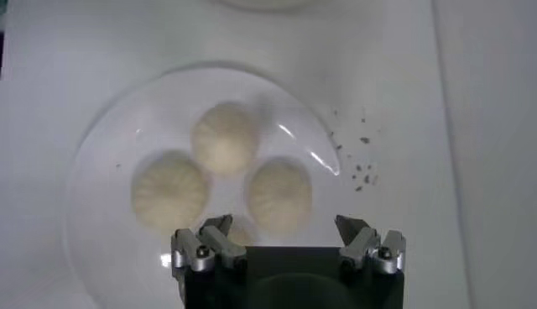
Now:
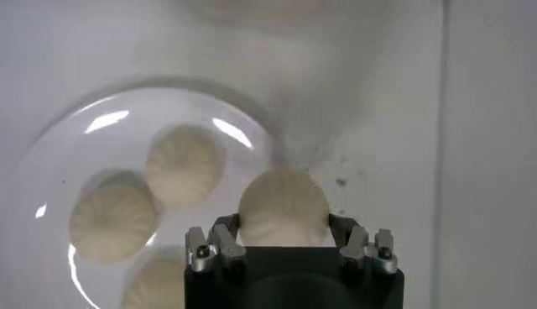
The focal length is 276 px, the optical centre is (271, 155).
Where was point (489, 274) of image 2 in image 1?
out of view
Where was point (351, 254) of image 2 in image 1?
on the gripper
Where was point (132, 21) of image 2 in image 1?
out of view
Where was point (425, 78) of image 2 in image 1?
out of view
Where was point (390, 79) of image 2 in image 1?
out of view
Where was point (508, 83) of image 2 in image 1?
out of view
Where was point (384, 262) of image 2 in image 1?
on the gripper
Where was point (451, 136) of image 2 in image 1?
[522, 13]
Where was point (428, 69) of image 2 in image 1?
out of view
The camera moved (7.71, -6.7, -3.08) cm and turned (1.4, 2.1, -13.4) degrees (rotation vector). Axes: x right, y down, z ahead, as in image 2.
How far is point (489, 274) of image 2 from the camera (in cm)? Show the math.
Match in image 1: out of view, so can't triangulate
Estimated depth ≈ 30.9 cm
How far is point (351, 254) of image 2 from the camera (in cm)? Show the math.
Match in image 1: it moves with the camera, so can't triangulate
Estimated depth ≈ 15.3 cm
